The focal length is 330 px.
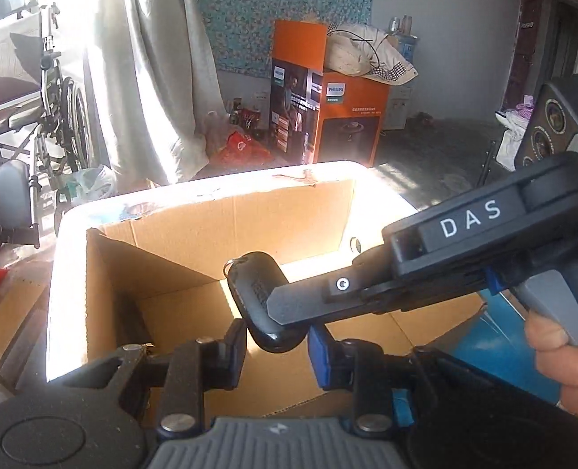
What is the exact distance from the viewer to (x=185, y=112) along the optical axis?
1286 mm

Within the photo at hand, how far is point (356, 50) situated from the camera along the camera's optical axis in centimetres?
131.5

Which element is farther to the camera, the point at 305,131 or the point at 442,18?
the point at 442,18

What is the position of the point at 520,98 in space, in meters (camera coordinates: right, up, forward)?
(2.617, 1.562, 2.853)

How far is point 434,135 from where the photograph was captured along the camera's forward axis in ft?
8.125

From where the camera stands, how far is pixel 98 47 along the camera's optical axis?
902 mm

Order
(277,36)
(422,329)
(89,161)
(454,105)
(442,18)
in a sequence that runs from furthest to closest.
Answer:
(454,105)
(442,18)
(277,36)
(89,161)
(422,329)

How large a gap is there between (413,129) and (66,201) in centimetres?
247.4

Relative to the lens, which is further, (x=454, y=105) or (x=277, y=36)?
(x=454, y=105)

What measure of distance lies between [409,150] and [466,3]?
68.09 inches

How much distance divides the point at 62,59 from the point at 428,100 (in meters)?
2.746

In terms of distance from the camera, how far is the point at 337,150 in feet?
5.277

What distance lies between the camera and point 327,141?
5.080ft

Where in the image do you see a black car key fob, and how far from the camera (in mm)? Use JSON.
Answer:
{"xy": [258, 297], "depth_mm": 152}

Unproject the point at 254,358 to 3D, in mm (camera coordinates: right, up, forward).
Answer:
(-33, -123, 314)

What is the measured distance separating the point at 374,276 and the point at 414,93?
9.378ft

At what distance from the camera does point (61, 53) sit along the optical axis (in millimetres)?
1041

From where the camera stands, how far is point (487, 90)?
289.3cm

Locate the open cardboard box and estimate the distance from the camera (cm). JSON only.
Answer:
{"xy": [319, 212], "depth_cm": 40.5}
